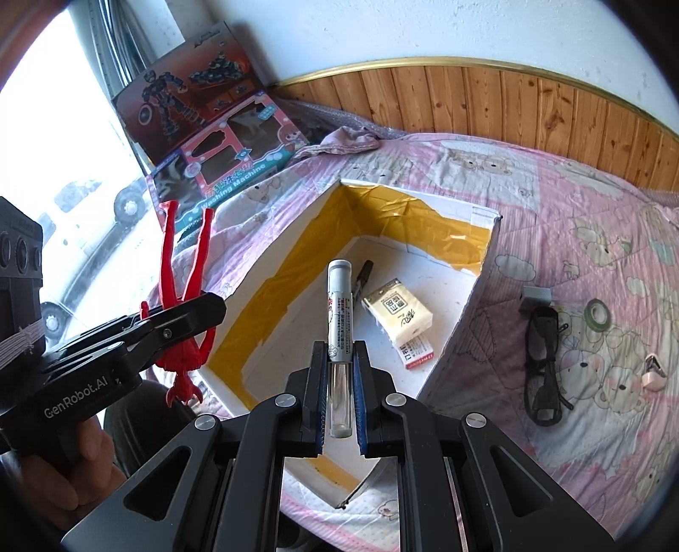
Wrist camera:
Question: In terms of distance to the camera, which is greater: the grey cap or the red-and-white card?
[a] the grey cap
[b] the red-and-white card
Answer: b

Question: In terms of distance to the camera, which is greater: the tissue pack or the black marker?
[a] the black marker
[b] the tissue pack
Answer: a

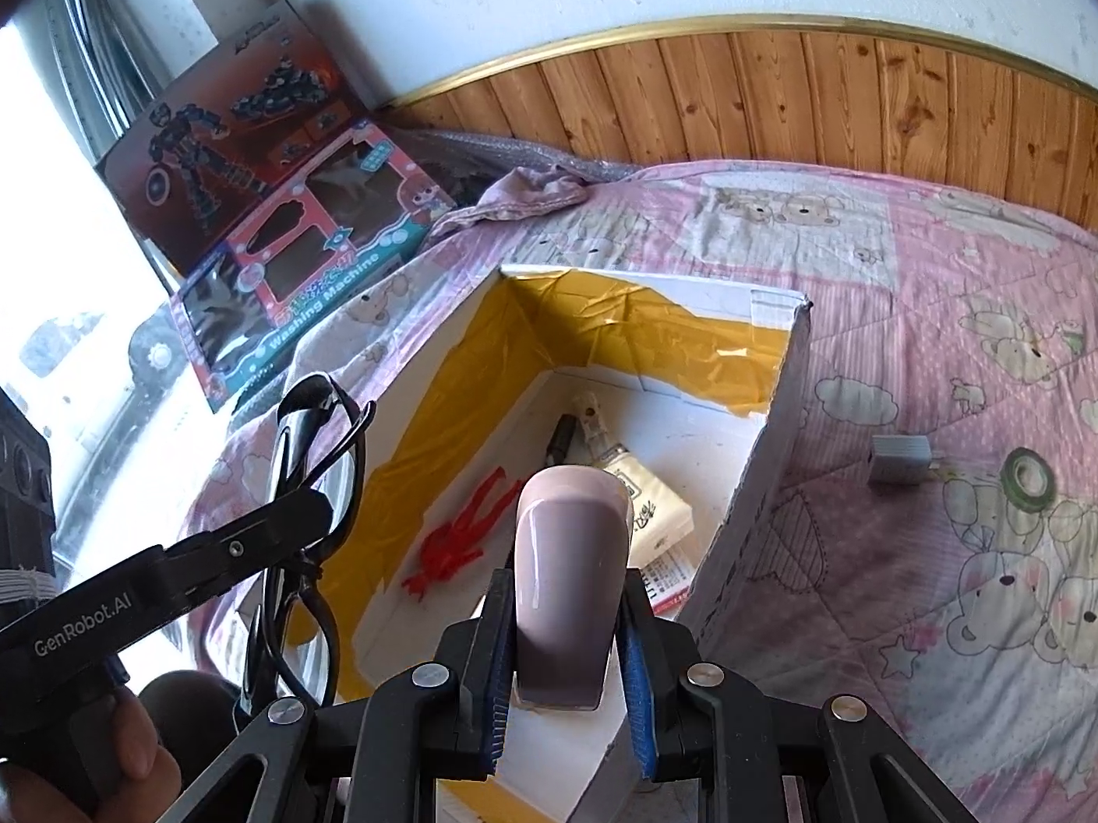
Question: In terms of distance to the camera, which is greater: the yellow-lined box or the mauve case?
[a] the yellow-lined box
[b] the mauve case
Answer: a

